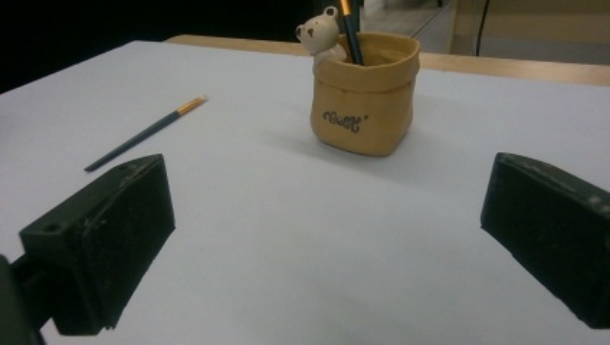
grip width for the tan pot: 0.08 m
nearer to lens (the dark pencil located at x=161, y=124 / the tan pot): the tan pot
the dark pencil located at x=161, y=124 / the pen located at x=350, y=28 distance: 0.22 m
